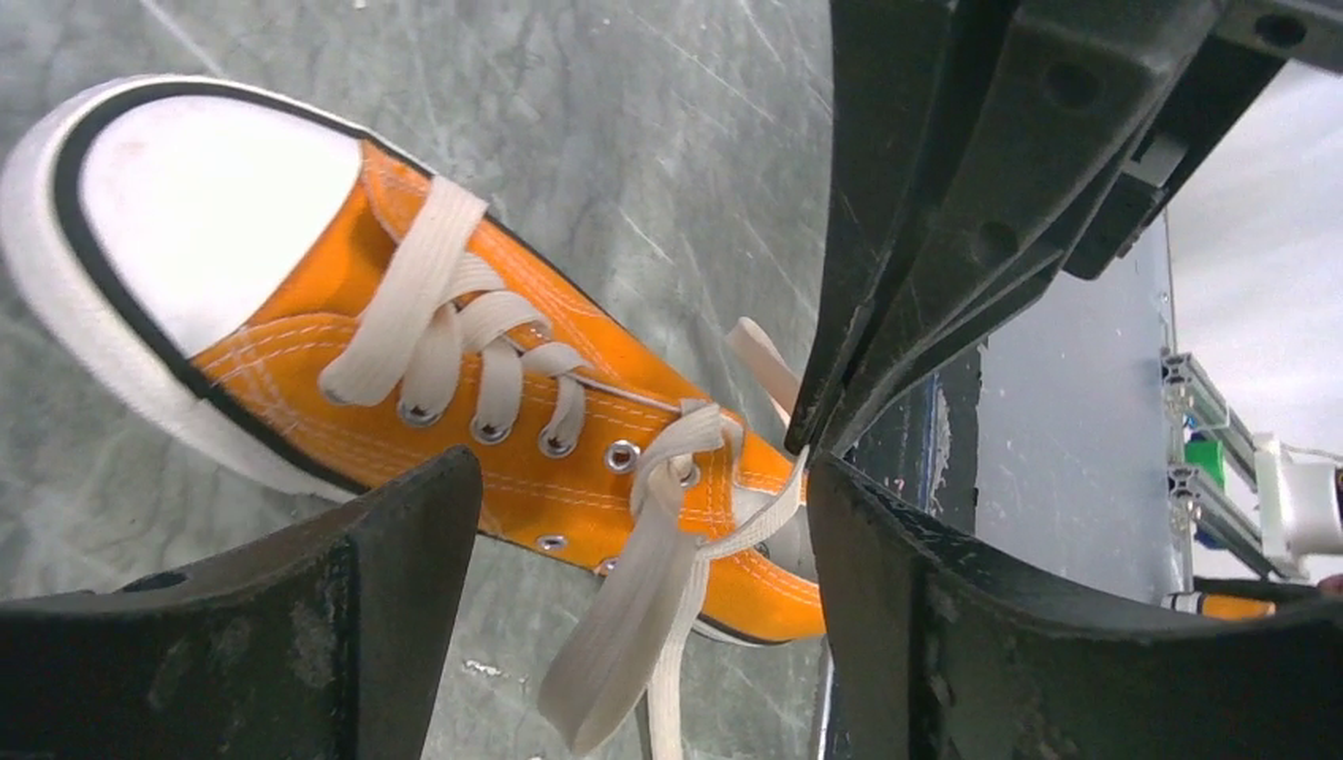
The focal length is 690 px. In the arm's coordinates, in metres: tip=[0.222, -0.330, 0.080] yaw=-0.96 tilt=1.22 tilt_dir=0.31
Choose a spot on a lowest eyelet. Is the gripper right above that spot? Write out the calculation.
Lowest eyelet: at (623, 452)
Going straight down, the gripper lands at: (570, 473)
Gap right in the picture ≈ 0.013 m
Gap up in the picture ≈ 0.006 m
Picture right, in the arm's axes = (cos(yaw), sin(yaw)) = (cos(-0.96), sin(-0.96)) = (0.574, -0.819)
Picture up, in the arm's axes = (-sin(yaw), cos(yaw)) = (0.819, 0.574)
Move = gap right · picture right + gap up · picture up = 0.013 · (0.574, -0.819) + 0.006 · (0.819, 0.574) = (0.012, -0.007) m
Target = tip + move = (0.222, -0.330) + (0.012, -0.007) = (0.234, -0.337) m
Length of the move = √(0.012² + (-0.007)²) = 0.014 m
Lined up (within 0.02 m)? 0.014 < 0.02, so yes
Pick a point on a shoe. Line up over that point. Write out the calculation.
Shoe: at (282, 285)
Going straight down, the gripper lands at: (570, 473)
Gap right in the picture ≈ -0.069 m
Gap up in the picture ≈ 0.032 m
Picture right, in the arm's axes = (cos(yaw), sin(yaw)) = (cos(-0.96), sin(-0.96)) = (0.574, -0.819)
Picture up, in the arm's axes = (-sin(yaw), cos(yaw)) = (0.819, 0.574)
Move = gap right · picture right + gap up · picture up = -0.069 · (0.574, -0.819) + 0.032 · (0.819, 0.574) = (-0.013, 0.075) m
Target = tip + move = (0.222, -0.330) + (-0.013, 0.075) = (0.209, -0.255) m
Length of the move = √((-0.013)² + 0.075²) = 0.076 m
Lined up already (within 0.02 m)? 0.076 ≥ 0.02, so no
